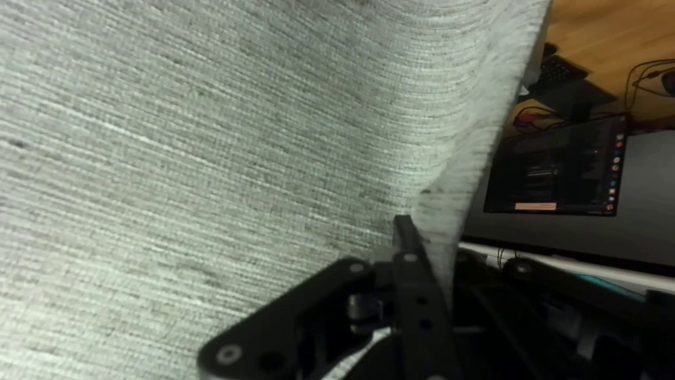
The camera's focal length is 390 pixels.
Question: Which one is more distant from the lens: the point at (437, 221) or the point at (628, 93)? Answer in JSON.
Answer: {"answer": "point at (628, 93)"}

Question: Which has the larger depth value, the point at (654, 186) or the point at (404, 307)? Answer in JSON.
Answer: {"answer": "point at (654, 186)"}

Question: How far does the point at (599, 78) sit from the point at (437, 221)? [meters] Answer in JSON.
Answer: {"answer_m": 1.44}

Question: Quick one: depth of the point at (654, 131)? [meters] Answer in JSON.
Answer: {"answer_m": 1.38}

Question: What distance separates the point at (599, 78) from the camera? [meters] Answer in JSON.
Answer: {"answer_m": 1.27}

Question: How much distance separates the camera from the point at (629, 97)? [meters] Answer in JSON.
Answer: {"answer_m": 1.30}

